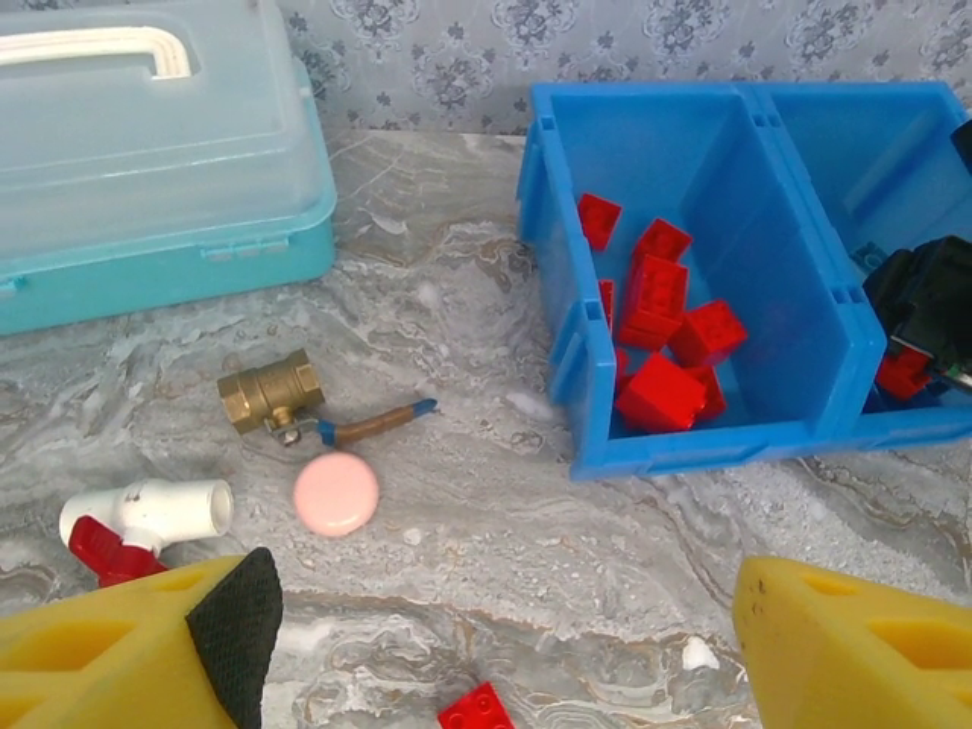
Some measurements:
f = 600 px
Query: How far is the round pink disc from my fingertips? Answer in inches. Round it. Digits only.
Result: 11
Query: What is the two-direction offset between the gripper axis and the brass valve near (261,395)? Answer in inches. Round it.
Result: left by 6, down by 4
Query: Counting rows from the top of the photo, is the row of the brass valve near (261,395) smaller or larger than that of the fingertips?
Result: smaller
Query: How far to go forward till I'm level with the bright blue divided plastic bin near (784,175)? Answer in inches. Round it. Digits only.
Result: 12
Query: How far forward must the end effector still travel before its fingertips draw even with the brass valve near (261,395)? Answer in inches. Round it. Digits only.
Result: 9
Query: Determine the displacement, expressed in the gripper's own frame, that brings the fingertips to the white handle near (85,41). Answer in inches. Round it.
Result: left by 10, up by 4, forward by 13
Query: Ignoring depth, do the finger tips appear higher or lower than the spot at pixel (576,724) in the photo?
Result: higher
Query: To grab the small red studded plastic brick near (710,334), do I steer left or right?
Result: right
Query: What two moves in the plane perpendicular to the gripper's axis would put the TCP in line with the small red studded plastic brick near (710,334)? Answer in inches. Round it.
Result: right by 5, down by 3
